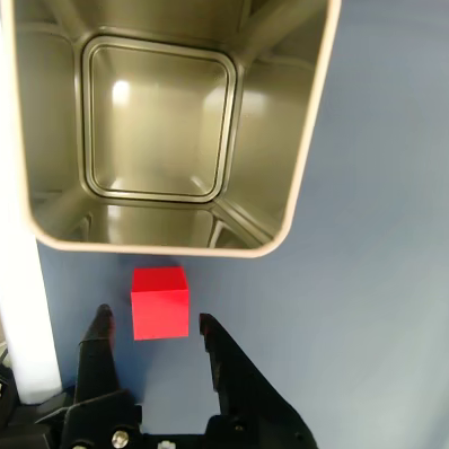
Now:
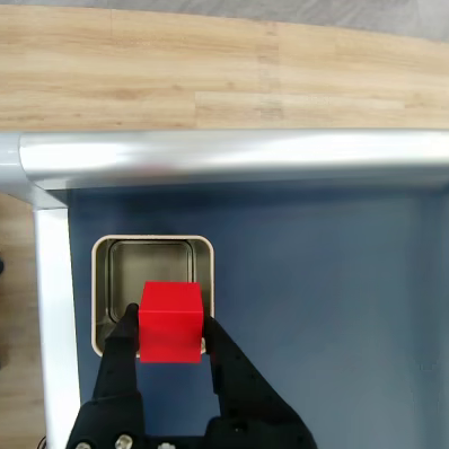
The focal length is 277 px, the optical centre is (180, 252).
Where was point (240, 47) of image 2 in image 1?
out of view
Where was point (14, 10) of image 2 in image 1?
out of view
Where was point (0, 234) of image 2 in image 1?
out of view
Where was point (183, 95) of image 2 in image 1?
out of view
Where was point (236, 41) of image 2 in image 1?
out of view
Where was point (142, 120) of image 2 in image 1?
out of view
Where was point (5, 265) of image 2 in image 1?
out of view
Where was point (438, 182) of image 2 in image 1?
out of view
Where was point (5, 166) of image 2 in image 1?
out of view
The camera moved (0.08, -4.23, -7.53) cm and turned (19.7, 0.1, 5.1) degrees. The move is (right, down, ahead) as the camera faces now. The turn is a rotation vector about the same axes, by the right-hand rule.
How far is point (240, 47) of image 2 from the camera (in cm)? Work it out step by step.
Same point in image 1: out of view, so can't triangulate
Depth ≈ 90.7 cm
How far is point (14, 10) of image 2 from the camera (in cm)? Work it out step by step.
Same point in image 1: out of view, so can't triangulate
Depth ≈ 81.7 cm
